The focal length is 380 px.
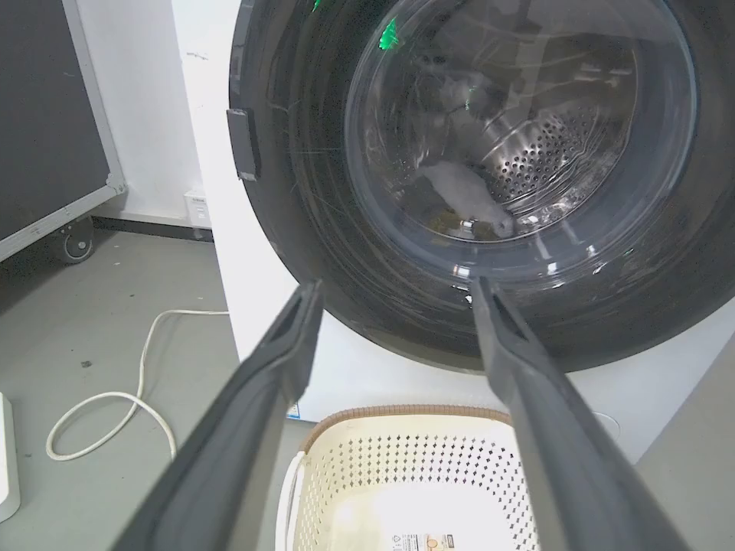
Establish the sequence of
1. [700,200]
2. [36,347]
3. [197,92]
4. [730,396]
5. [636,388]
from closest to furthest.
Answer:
1. [700,200]
2. [197,92]
3. [636,388]
4. [730,396]
5. [36,347]

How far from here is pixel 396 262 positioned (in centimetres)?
40.8

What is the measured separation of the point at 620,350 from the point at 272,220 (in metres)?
0.378

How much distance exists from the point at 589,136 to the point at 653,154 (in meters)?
0.059

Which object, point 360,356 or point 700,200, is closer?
point 700,200

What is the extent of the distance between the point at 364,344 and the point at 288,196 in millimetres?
220

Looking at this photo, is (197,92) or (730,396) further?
(730,396)

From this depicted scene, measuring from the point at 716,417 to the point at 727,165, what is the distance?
0.624m

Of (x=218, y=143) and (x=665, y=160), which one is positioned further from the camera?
(x=218, y=143)

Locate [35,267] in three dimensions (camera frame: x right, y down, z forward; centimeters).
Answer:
(-87.7, -2.2, 103.4)

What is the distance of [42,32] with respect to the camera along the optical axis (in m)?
0.793

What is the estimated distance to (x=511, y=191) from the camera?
39.6 centimetres

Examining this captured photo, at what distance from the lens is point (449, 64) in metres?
0.333

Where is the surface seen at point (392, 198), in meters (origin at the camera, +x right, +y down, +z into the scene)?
(0.027, -0.084, 0.406)

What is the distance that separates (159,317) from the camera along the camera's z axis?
2.827 ft

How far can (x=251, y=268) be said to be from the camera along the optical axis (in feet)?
1.495

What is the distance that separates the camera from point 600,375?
1.463 feet

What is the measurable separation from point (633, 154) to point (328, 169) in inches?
11.57

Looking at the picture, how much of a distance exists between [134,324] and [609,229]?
0.910 metres

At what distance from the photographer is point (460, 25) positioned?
1.008 feet

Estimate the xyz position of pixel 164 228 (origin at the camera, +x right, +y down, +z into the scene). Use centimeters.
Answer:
(-59.8, -14.0, 115.2)

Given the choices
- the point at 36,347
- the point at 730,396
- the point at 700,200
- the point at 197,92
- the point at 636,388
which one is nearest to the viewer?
the point at 700,200

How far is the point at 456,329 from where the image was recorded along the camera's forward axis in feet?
1.315
